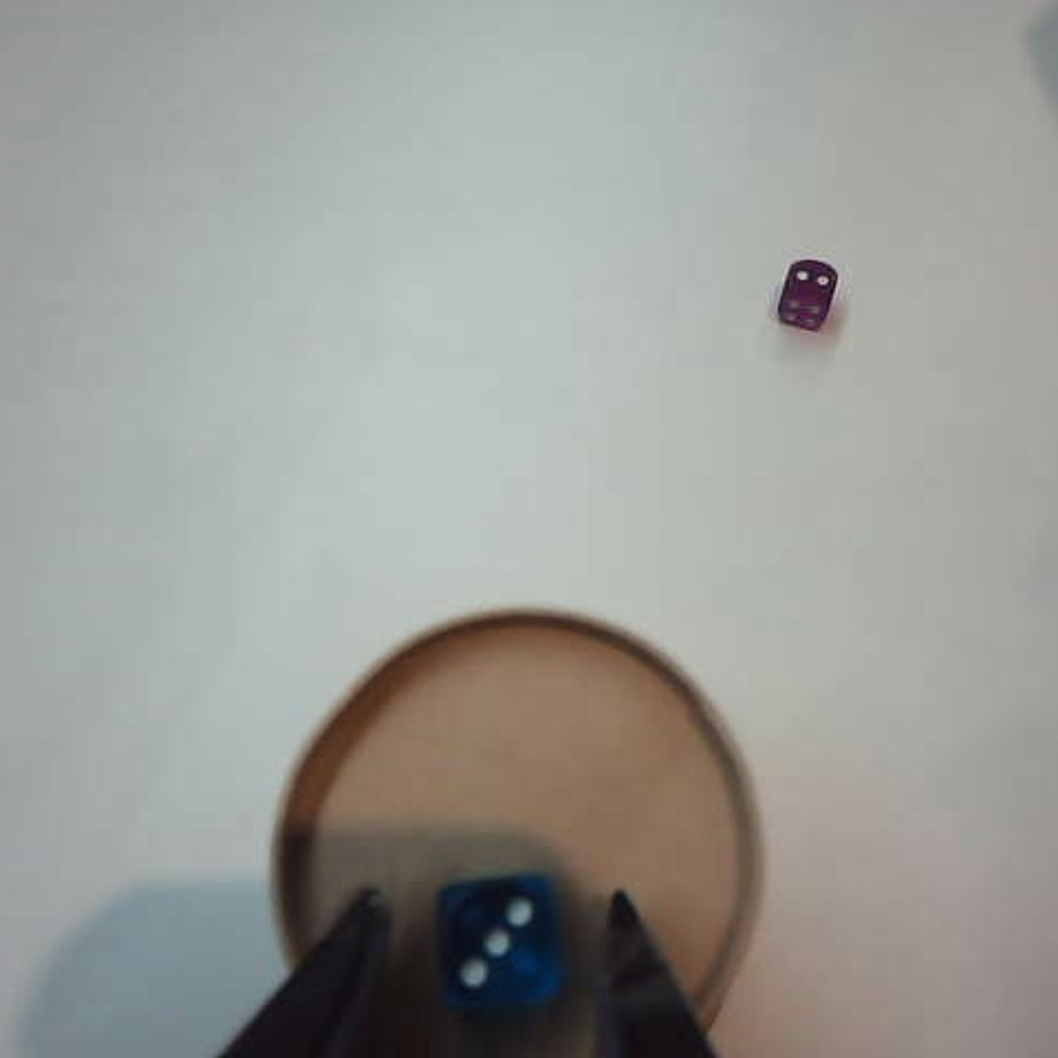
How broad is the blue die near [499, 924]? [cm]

Approx. 1.2 cm

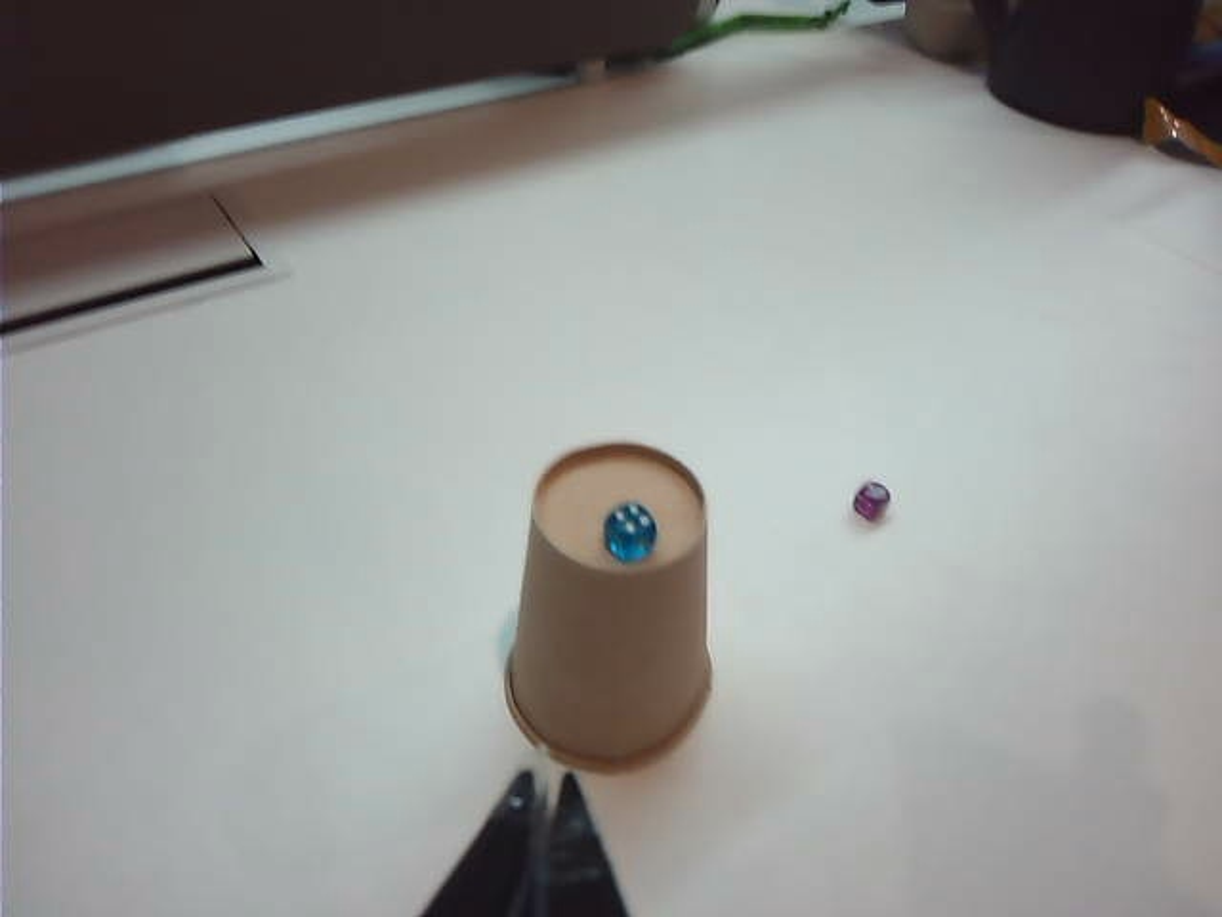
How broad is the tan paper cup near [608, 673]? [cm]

Approx. 5.9 cm

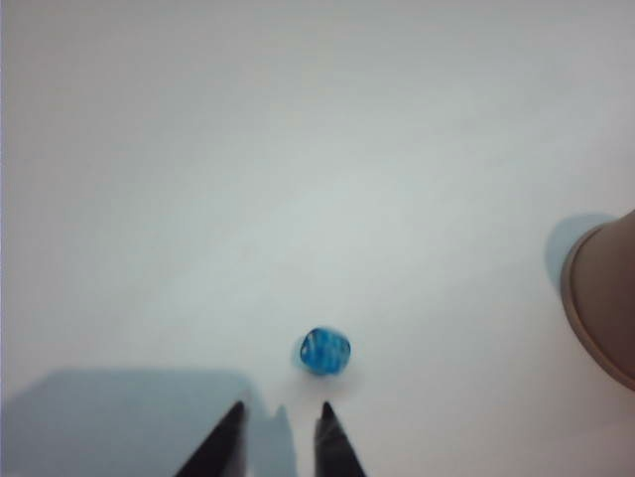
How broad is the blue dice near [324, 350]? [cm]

Approx. 1.7 cm

